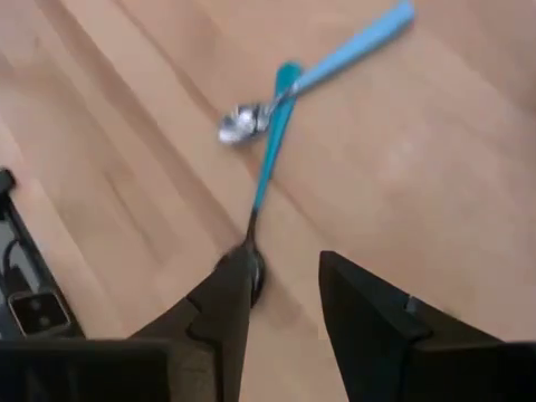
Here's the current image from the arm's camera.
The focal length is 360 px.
Q: Which way should you move, and how far in each direction, so you point directly at the blue-handled spoon located at (245, 123)?
A: Left: 1.3 cm, up: 1.5 cm
Q: How far should I advance the hand so its fingertips are level with the blue-handled spoon located at (245, 123)?
A: 18.7 cm
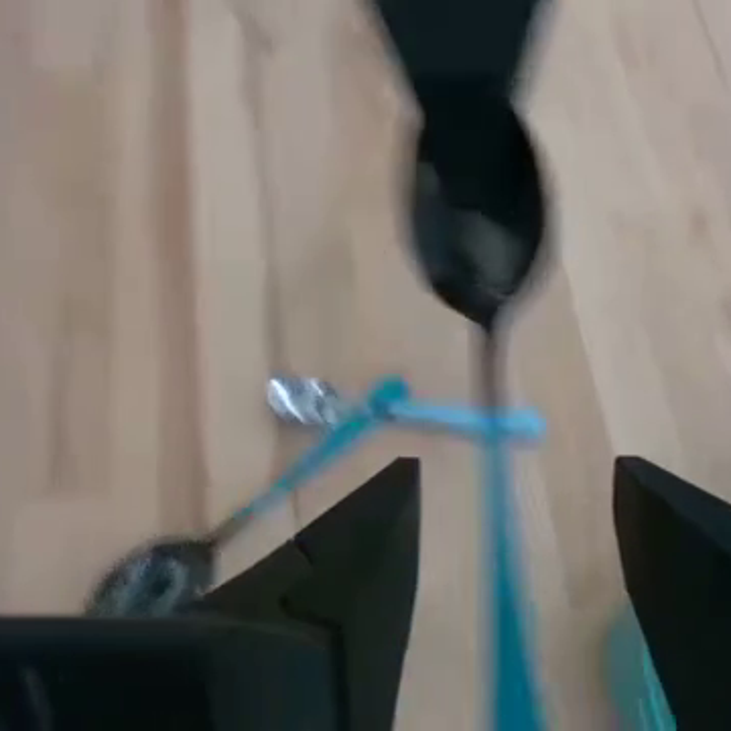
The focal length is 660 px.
Q: How far should I advance the hand so its fingertips are level with the smooth blue plastic handle located at (364, 417)?
A: 25.0 cm
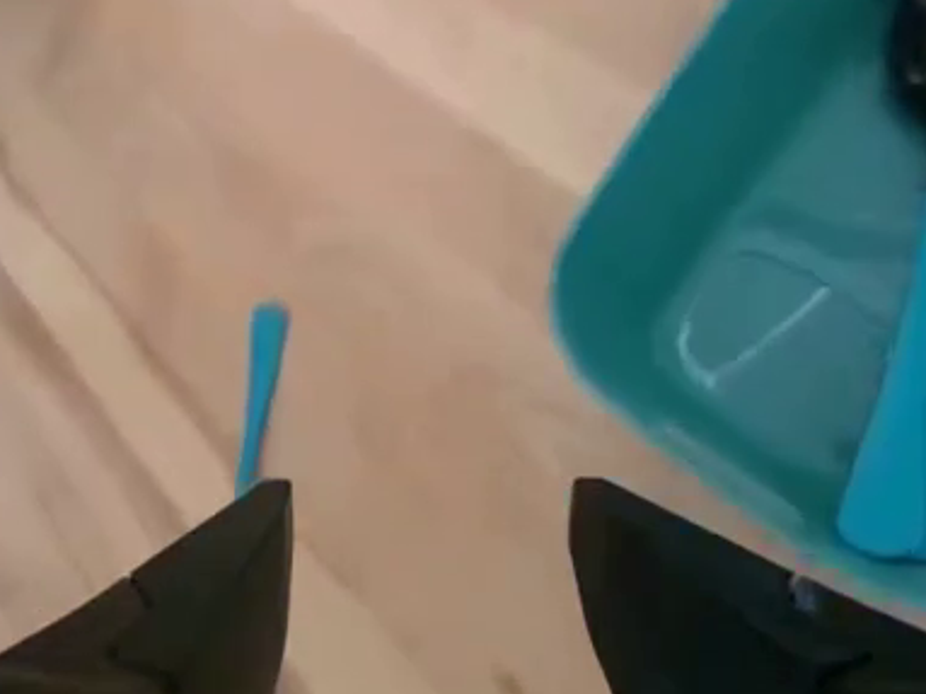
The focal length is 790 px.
Q: How far should I advance the hand so its fingertips are level with the teal plastic bin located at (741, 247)?
A: 17.9 cm
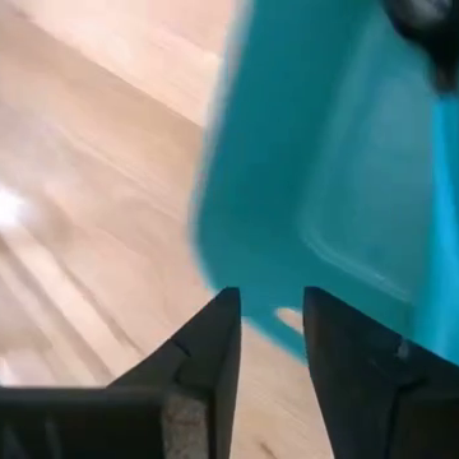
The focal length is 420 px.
Q: How far should I advance the hand so its fingertips are level with the light-blue handle located at (453, 313)?
A: 5.4 cm
